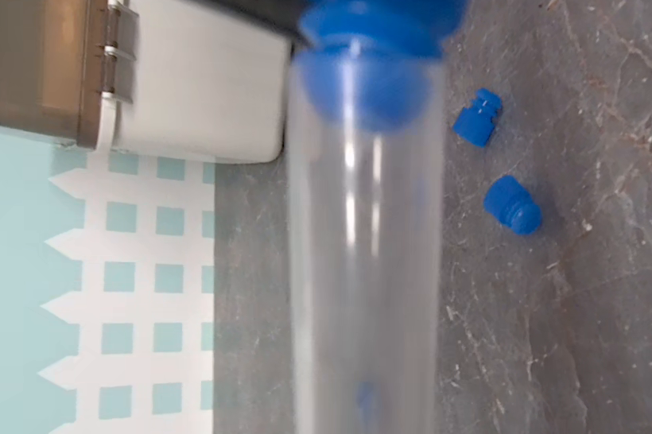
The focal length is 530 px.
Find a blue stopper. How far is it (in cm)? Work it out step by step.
Pixel: (510, 207)
Edge pixels: (491, 185), (535, 229)
Size in the image = sqrt((535 - 491)^2 + (229 - 185)^2) = 62 px
Real size ≈ 2.3 cm
Distance from the camera = focal length * real size / size in the image = 530 * 2.3 / 62 = 19.7 cm
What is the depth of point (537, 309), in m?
0.208
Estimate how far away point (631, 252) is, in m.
0.178
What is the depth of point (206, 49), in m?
0.370
